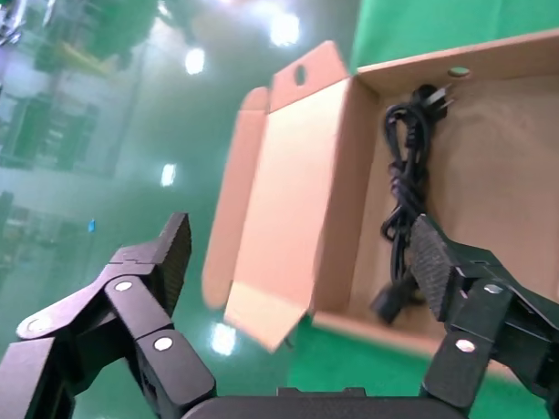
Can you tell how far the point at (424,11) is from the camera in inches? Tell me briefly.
Around 15.6 in.

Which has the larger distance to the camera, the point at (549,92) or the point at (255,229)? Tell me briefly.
The point at (255,229).

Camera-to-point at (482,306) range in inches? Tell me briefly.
The depth is 4.1 in.

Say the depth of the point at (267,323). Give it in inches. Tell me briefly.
About 17.0 in from the camera.

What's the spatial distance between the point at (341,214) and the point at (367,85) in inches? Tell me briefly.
Approximately 5.3 in.

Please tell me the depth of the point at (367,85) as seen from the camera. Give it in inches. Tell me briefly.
15.6 in.

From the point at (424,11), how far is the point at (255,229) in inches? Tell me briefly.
It's about 11.6 in.

